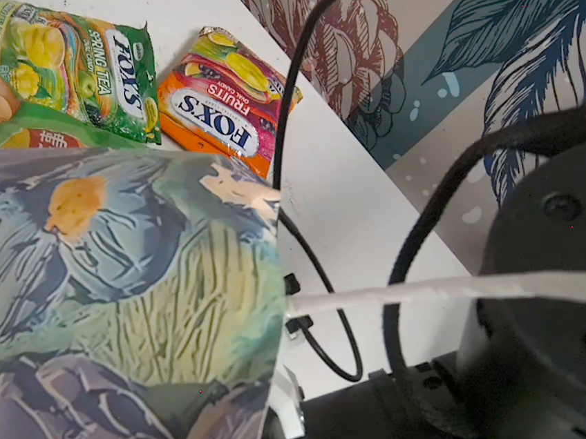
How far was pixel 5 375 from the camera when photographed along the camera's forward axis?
11.1 cm

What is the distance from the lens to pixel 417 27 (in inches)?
23.44

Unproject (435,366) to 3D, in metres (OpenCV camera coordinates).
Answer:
(0.049, 0.050, 0.174)

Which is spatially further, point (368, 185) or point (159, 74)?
point (368, 185)

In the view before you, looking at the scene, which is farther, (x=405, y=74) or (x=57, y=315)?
(x=405, y=74)

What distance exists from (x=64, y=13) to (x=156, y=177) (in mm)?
359

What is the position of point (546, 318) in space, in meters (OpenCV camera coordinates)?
(0.048, 0.019, 0.099)

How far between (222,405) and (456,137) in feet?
1.883

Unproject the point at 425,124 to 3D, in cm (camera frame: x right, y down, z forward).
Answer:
(15.5, -10.5, 63.8)

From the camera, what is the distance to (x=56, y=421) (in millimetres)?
106

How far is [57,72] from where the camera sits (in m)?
0.368

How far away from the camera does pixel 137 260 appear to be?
0.126 metres

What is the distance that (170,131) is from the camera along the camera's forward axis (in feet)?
1.452

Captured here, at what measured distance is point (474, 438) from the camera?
0.149 m

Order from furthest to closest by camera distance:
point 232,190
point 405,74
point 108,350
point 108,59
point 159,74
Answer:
1. point 405,74
2. point 159,74
3. point 108,59
4. point 232,190
5. point 108,350

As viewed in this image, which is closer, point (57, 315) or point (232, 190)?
point (57, 315)

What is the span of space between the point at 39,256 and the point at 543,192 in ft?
0.423

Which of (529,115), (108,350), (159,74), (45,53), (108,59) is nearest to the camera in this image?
(108,350)

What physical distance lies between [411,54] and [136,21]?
32.0cm

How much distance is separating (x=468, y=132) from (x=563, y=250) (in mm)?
536

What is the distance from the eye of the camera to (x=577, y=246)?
0.106 m

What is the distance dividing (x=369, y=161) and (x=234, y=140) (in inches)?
8.31

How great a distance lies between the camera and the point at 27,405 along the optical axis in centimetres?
10.7
